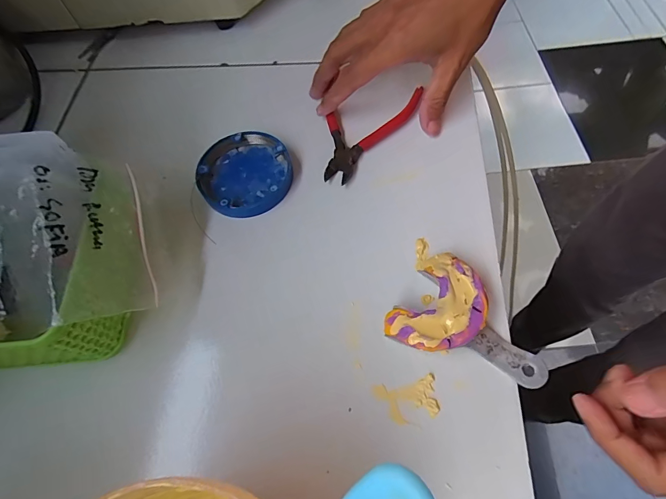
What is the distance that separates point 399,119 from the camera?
319 millimetres

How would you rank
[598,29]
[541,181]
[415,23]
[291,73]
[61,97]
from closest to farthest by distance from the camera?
[415,23] → [291,73] → [61,97] → [541,181] → [598,29]

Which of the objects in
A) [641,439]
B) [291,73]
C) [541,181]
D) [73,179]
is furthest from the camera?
[541,181]

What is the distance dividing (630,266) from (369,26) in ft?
1.851

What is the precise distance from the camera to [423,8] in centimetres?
26.0

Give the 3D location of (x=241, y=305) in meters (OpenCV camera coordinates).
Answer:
(-0.077, 0.047, 0.307)

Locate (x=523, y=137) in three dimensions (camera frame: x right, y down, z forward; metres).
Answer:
(0.766, -0.450, 1.477)

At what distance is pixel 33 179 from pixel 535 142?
1.645 meters

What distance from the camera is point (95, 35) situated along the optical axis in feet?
1.351

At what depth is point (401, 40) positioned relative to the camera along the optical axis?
267 millimetres

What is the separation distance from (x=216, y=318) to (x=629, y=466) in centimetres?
27.3

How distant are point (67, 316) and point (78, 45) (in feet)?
1.208

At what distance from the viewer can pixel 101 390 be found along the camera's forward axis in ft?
0.914

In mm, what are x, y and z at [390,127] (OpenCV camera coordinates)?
(50, -106, 319)

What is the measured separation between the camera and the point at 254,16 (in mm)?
397

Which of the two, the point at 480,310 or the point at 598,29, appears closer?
the point at 480,310

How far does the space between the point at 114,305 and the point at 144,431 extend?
111mm

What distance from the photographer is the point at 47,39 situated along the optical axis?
1.372 feet

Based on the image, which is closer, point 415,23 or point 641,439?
point 641,439

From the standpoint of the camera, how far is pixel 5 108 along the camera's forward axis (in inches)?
14.43

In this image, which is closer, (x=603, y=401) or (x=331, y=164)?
(x=603, y=401)

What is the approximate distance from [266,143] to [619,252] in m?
0.589

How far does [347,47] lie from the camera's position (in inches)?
11.89
